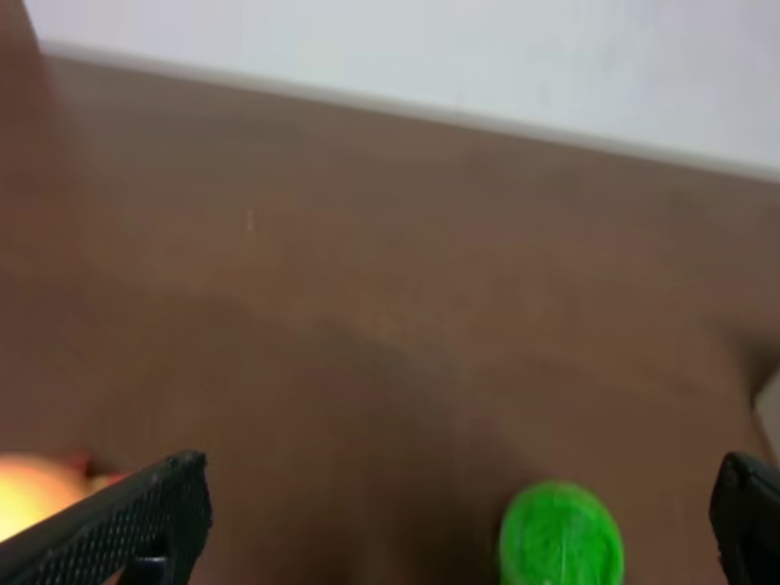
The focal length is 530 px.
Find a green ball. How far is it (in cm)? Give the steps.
Position in the image: (559, 535)
Edges: (501, 533), (618, 533)
Apparent size = 618 − 501 = 117 px
Real size ≈ 4.9 cm
Depth = focal length × real size ÷ apparent size = 530 × 4.9 ÷ 117 = 22.2 cm
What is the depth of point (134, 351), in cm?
29.1
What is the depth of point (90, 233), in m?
0.361
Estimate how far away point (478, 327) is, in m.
0.340
